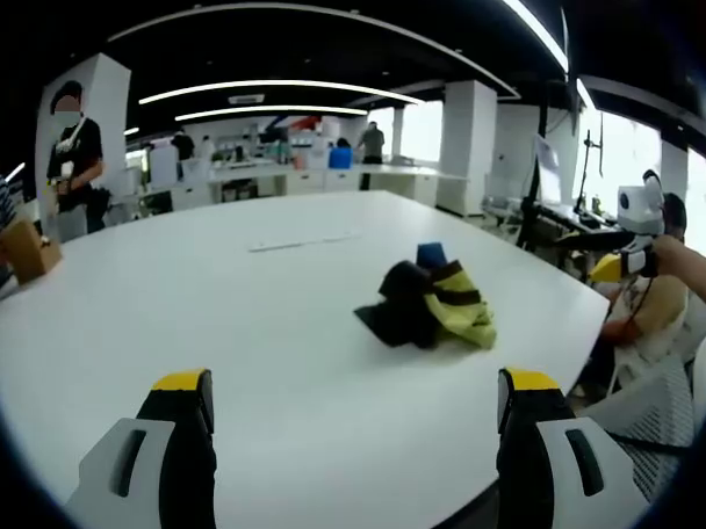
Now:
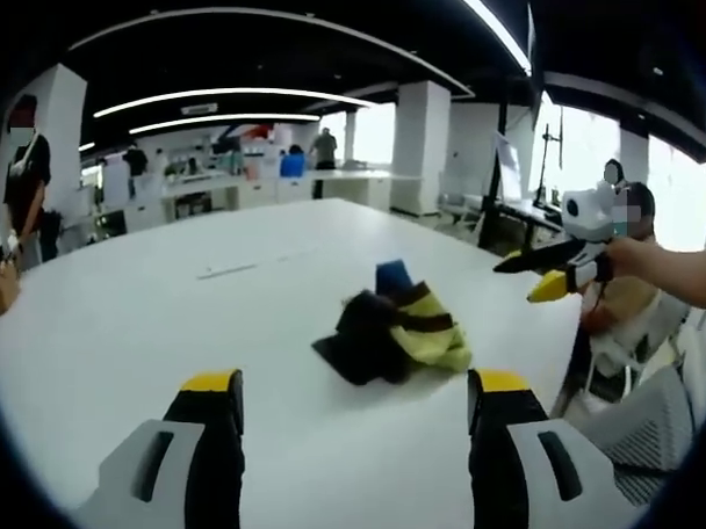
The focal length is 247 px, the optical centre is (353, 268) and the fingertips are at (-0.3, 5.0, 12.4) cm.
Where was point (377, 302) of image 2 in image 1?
[416, 272]
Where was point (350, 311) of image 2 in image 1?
[391, 276]
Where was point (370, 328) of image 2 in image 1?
[408, 294]
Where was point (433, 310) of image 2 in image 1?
[464, 286]
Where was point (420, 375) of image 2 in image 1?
[448, 344]
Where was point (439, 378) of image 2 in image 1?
[465, 350]
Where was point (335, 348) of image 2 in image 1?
[374, 313]
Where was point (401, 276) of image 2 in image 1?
[438, 255]
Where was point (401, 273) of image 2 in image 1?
[438, 252]
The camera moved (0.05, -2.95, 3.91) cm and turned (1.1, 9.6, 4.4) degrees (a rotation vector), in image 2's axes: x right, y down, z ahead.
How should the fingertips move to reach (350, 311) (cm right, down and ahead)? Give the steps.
Match in image 1: (391, 276)
Lens distortion: small
Without the rotation = (391, 276) rotated by (-1.1, -9.6, -4.4) degrees = (350, 279)
Shift in y = 279 - 311 = -32 px
Pixels from centre = 279 - 268 = 11 px
Depth = (focal length × move down - pixels from centre × move ahead) / shift = (247 × (-2.95) - 11 × 3.91) / (-32) = (-728.65 - 43.01) / (-32) = -771.66 / (-32) = 24.1 cm
Right of the camera = (x - centre x) × depth / focal length = (350 - 353) × 24.1 / 247 = -0.3 cm
Down from the camera = (y - centre y) × depth / focal length = (311 - 268) × 24.1 / 247 = 4.2 cm
Offset = (right, down, depth) - fingertips = (-0.3, 4.2, 24.1) - (-0.3, 5.0, 12.4) = (0.0, -0.8, 11.7) cm
Between the fingers? no
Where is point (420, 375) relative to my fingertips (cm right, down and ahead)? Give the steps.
Match in image 1: (448, 344)
Lens distortion: too large to triangulate
Depth by eye ≈ 27.0 cm
Right of the camera ≈ 8.1 cm
Down from the camera ≈ 12.9 cm
Offset = (right, down, depth) - fingertips = (8.1, 12.9, 27.0) - (-0.3, 5.0, 12.4) = (8.4, 7.9, 14.6) cm
Between the fingers? no
